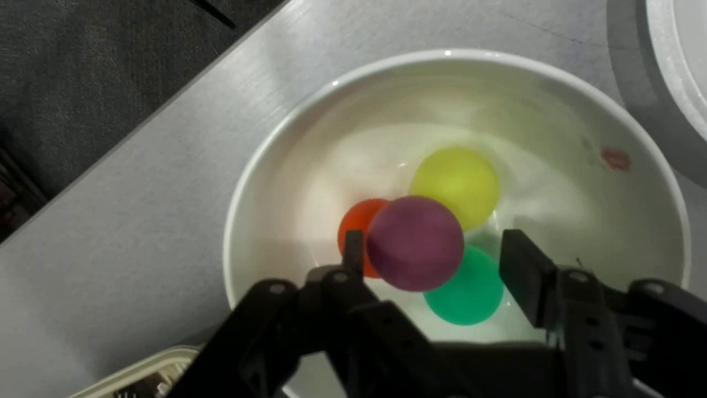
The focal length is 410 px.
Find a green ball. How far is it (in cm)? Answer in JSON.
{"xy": [465, 300], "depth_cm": 19.3}
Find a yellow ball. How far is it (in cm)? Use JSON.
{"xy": [455, 178], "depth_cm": 18.8}
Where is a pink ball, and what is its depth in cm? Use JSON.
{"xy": [416, 234], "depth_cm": 16.0}
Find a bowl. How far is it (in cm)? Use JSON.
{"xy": [592, 197], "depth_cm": 17.7}
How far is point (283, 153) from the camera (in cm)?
15.9
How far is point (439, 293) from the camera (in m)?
0.20
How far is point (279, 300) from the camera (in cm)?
11.0
